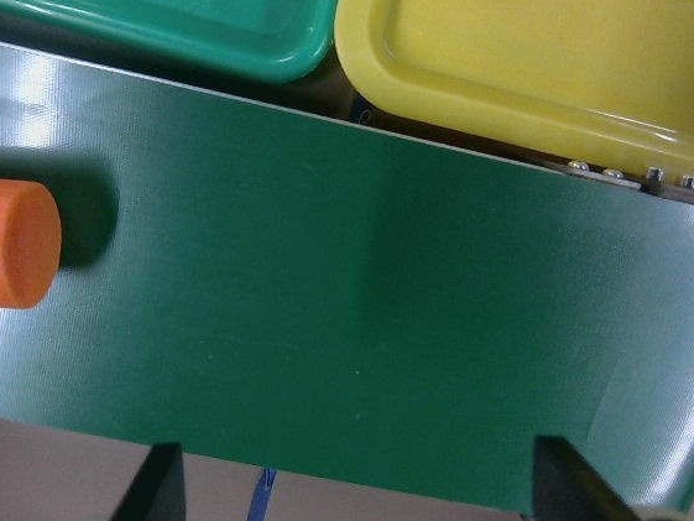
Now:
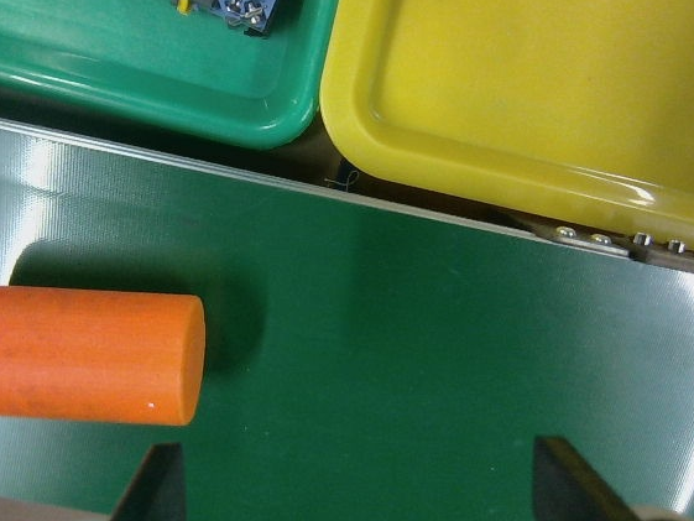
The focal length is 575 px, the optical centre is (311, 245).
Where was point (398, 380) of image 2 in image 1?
[408, 311]
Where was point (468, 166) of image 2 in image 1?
[481, 103]
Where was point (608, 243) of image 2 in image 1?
[619, 176]
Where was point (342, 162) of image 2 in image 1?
[355, 98]
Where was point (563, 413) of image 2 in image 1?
[571, 347]
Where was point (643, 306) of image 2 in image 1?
[654, 240]
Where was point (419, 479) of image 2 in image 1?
[427, 411]
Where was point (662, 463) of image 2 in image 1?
[667, 399]
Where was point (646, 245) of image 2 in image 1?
[659, 180]
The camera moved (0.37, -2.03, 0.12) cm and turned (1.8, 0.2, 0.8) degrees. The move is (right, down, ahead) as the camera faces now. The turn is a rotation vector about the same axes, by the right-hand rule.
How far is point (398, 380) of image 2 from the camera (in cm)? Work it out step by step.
In image 1: (408, 311)
Lens distortion: small
With the camera's turn undone = (408, 311) rotated by (-1.8, -0.2, -0.8) degrees = (407, 328)
Disparity in y = 328 - 380 = -52 px
Pixels from centre = 328 - 245 = 83 px
Depth = (focal length * move down - pixels from centre * move ahead) / disparity = (575 * (-2.03) - 83 * 0.12) / (-52) = (-1167.25 - 9.96) / (-52) = -1177.21 / (-52) = 22.6 cm
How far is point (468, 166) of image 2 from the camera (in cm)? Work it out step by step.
In image 1: (481, 103)
Lens distortion: small
With the camera's turn undone = (481, 103) rotated by (-1.8, -0.2, -0.8) degrees = (476, 120)
Disparity in y = 120 - 166 = -46 px
Pixels from centre = 120 - 245 = -125 px
Depth = (focal length * move down - pixels from centre * move ahead) / disparity = (575 * (-2.03) - (-125) * 0.12) / (-46) = (-1167.25 - (-15)) / (-46) = -1152.25 / (-46) = 25.0 cm
